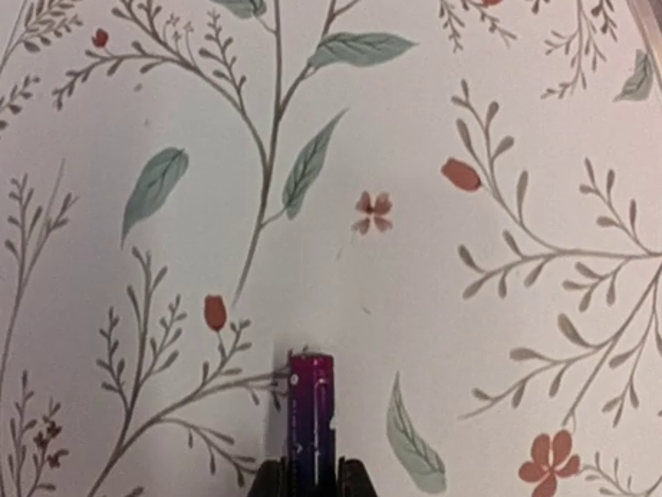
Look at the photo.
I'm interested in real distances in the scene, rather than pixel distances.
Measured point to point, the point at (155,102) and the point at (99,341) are 2.5 in apart.
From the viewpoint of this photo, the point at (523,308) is 4.6 in away.
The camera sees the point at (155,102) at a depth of 4.8 in.
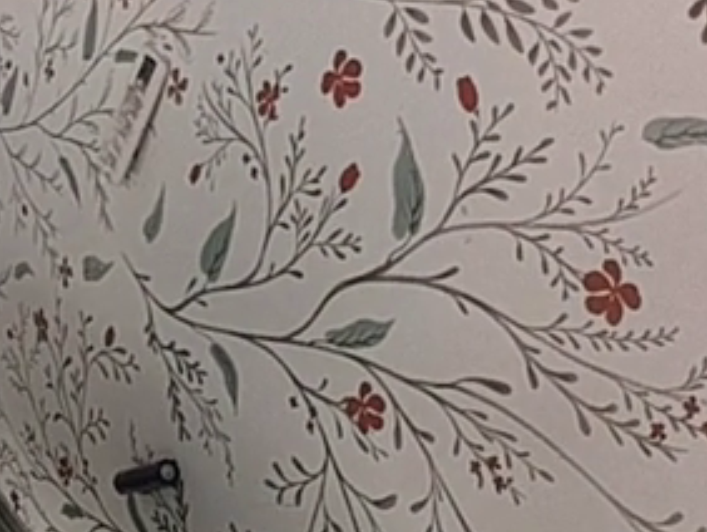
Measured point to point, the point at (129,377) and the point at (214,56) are 5.7 in apart.
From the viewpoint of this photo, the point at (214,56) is 11.7 in away.
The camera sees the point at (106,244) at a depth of 14.3 in.
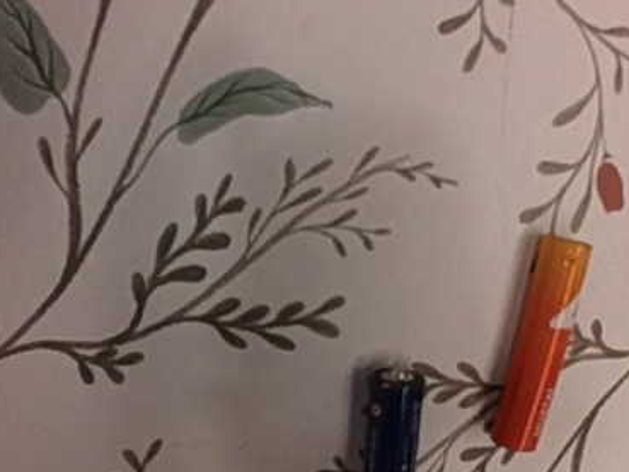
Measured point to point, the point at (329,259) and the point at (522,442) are 2.1 in apart.
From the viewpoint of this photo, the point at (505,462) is 4.5 in away.
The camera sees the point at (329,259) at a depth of 4.2 in.
